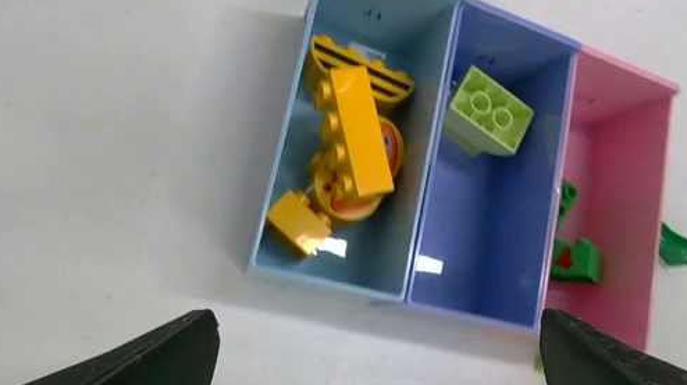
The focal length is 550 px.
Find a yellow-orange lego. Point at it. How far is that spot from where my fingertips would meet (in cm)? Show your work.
Where the fingertips would meet: pixel (374, 321), depth: about 14.9 cm
Yellow-orange lego: pixel (301, 227), depth: about 28.5 cm
Forward = object depth - fingertip depth = 28.5 - 14.9 = 13.6 cm
Right of the fingertips: about -4.4 cm
Down from the fingertips: about -3.4 cm
Distance = sqrt(forward^2 + right^2 + down^2) = sqrt(13.6^2 + (-4.4)^2 + (-3.4)^2) = 14.7 cm
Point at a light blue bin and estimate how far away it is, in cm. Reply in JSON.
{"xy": [369, 0], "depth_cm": 29.9}
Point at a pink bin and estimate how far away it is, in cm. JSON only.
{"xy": [619, 121], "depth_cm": 36.8}
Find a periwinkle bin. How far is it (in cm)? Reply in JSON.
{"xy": [490, 206], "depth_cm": 35.6}
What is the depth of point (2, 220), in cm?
27.2
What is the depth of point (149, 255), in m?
0.293
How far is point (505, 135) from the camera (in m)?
0.325
